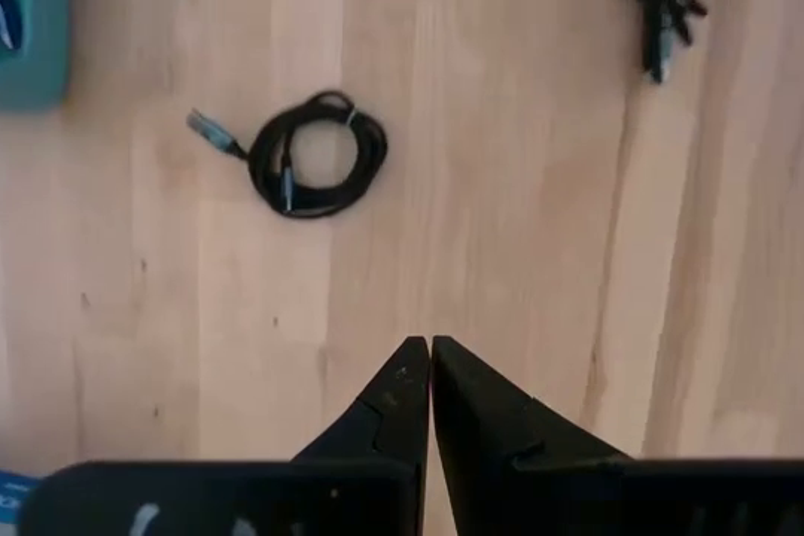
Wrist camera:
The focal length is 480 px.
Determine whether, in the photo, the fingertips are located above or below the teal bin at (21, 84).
below
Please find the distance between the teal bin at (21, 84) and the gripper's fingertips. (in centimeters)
30.0 cm
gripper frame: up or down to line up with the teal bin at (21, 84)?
up
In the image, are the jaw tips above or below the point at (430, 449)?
above
